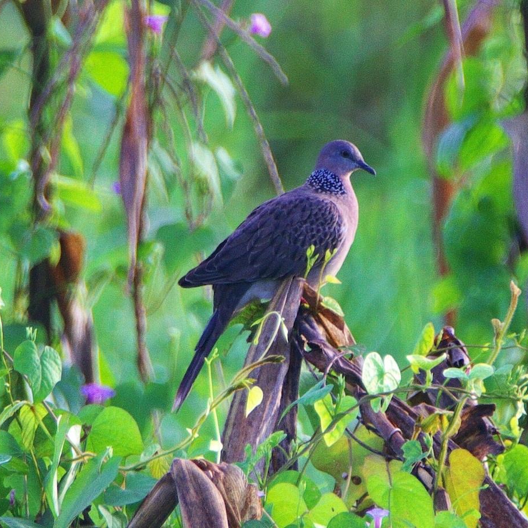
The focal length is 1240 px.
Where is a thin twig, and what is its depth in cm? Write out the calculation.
Location: (247, 106)
Edge pixels: (199, 0), (284, 191)
Size in the image = sqrt((284 - 199)^2 + (191 - 0)^2) = 209 px
Actual size ≈ 17.6 cm
Depth = focal length * actual size / size in the image = 1240 * 17.6 / 209 = 104.4 cm
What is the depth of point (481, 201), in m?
1.268
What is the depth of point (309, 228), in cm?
140.8
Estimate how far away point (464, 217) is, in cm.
127.3
